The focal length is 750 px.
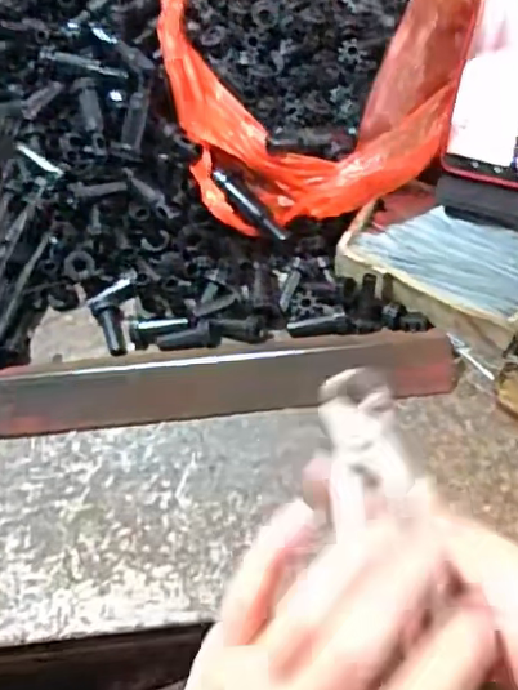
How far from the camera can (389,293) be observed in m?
0.495

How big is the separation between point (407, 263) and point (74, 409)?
0.759 feet

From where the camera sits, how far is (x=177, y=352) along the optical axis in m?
0.499

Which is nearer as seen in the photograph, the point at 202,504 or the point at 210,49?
the point at 202,504

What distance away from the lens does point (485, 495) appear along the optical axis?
1.433ft

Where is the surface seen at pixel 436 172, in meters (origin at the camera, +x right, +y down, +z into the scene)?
(0.119, -0.116, 0.491)

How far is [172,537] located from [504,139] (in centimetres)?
31.8

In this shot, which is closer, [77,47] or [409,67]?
[409,67]

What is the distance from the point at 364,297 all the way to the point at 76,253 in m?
0.193

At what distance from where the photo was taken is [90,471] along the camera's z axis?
0.463 m

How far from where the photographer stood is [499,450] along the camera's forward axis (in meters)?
0.451

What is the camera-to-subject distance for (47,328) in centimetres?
51.2

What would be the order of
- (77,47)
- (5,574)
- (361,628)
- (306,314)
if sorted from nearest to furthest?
(361,628), (5,574), (306,314), (77,47)

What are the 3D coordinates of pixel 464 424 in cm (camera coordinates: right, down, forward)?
(12.5, 4.8, 46.1)

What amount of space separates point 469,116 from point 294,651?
349mm

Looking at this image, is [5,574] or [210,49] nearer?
[5,574]

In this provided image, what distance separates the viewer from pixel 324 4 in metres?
0.505

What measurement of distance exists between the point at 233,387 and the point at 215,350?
0.027 metres

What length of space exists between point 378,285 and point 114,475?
199mm

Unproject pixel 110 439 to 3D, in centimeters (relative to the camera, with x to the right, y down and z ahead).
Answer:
(-8.9, 5.5, 47.2)

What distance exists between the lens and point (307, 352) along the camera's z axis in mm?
494

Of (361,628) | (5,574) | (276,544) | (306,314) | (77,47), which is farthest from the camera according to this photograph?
(77,47)

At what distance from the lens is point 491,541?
28.6 centimetres
